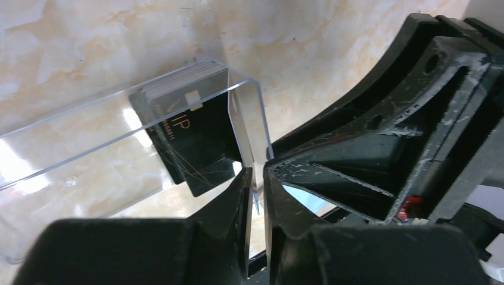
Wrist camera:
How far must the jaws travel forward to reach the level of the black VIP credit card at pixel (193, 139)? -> Around 3.3 cm to go.
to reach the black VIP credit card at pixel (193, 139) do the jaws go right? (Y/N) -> N
